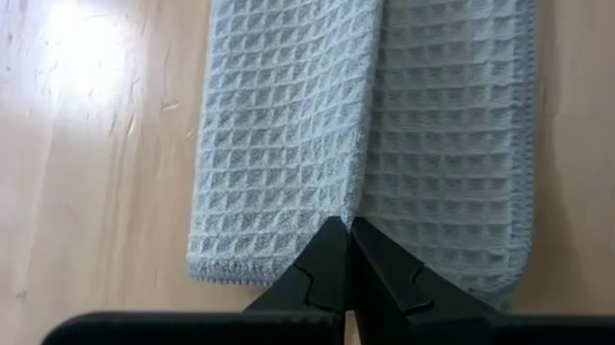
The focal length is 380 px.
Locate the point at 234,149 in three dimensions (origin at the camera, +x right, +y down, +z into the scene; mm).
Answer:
(-28, -9, 145)

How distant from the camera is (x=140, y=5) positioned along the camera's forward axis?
0.637 ft

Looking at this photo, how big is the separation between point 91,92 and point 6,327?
0.448ft

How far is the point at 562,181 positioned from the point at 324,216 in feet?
0.243

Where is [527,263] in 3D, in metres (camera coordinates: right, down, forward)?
(0.067, 0.028, 0.113)

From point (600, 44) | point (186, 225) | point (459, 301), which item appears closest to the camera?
point (459, 301)

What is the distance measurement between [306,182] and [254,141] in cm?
2.9

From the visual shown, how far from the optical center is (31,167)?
21.4 centimetres

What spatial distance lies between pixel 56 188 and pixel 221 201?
0.121 meters

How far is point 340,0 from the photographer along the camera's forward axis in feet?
0.447

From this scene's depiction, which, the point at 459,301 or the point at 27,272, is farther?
the point at 27,272

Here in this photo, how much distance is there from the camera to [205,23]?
0.579ft

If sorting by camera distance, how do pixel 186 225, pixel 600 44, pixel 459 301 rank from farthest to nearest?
pixel 186 225 > pixel 600 44 > pixel 459 301

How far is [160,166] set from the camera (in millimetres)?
177

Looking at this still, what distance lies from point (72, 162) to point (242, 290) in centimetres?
12.3

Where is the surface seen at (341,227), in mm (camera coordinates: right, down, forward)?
(9, 14, 96)

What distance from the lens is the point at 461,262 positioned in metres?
0.116

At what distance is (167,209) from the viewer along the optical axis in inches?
6.77

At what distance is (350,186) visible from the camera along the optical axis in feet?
0.370

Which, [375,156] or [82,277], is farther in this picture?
[82,277]

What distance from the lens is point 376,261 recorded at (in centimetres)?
7.7

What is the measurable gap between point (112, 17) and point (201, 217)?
0.430ft

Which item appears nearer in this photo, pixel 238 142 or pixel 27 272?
pixel 238 142
